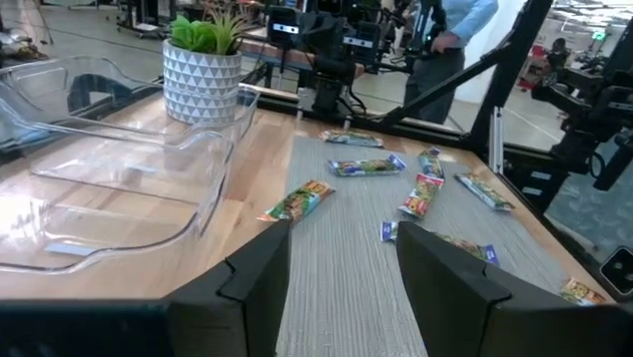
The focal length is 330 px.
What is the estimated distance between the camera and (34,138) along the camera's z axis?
43.1cm

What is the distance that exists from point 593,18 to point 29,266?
11.366 feet

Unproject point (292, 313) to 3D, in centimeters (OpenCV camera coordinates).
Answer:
(-2.0, 11.3, 27.2)

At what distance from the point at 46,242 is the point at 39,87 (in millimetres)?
296

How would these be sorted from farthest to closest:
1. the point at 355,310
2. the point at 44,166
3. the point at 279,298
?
the point at 44,166 > the point at 355,310 > the point at 279,298

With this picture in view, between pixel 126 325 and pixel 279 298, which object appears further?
pixel 279 298

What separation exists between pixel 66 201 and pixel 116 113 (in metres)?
0.276

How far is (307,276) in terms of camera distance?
0.313m

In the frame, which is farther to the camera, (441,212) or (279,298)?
(441,212)

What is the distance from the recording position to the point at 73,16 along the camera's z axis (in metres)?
4.562

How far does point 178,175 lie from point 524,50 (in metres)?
0.699

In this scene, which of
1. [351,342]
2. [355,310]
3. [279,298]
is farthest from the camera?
[355,310]

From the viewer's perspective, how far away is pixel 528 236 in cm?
45.1

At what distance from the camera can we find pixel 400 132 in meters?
0.757

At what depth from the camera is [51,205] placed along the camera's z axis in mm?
336

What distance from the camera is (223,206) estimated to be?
39.0 cm

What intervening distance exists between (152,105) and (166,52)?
0.132m

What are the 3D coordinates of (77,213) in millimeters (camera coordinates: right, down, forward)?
(-247, 36, 334)

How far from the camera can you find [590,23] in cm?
246.0

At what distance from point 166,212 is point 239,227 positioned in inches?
3.27

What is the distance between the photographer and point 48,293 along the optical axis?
249 millimetres

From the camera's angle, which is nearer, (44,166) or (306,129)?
(44,166)

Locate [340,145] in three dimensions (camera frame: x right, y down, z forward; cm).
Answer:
(4.5, -6.3, 62.5)
